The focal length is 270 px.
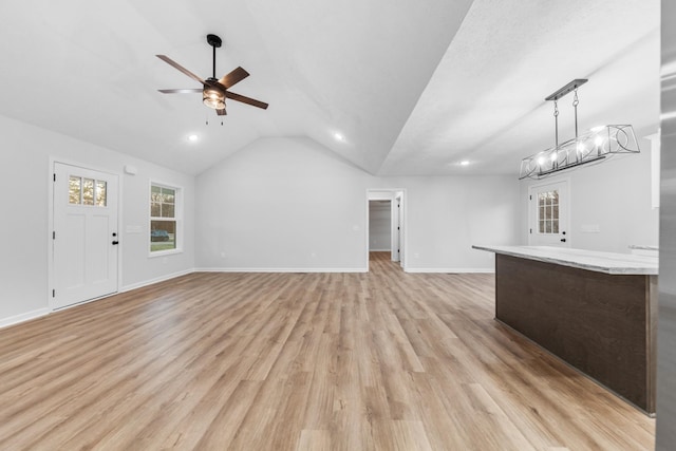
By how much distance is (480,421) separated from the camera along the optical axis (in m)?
1.61

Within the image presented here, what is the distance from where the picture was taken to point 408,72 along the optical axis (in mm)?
2373

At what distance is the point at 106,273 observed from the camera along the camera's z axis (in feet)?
14.5

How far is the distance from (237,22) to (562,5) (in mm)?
2903

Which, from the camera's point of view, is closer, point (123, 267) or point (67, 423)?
point (67, 423)

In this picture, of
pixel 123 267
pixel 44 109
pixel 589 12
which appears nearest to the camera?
pixel 589 12

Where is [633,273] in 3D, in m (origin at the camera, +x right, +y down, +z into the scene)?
(1.78, 0.29, 1.65)

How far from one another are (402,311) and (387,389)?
1808 mm

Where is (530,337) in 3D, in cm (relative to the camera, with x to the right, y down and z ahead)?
(190, 110, 270)

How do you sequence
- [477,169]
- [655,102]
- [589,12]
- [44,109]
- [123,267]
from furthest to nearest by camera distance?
[477,169]
[123,267]
[44,109]
[655,102]
[589,12]

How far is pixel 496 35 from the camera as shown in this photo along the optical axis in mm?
1746

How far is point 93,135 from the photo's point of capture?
4.04 metres

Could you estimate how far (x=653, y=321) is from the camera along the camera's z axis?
1666mm

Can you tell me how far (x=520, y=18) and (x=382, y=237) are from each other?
35.3 feet

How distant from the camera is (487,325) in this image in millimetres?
3109

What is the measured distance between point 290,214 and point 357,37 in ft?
15.7

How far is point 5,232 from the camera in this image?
315cm

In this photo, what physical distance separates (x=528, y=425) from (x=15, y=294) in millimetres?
5178

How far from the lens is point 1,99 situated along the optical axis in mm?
2961

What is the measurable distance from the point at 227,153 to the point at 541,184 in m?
7.06

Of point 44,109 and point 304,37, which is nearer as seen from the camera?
point 304,37

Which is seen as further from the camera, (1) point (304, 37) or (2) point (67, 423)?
(1) point (304, 37)

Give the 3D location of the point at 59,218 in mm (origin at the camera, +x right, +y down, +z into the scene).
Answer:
(-3771, -100, 3707)
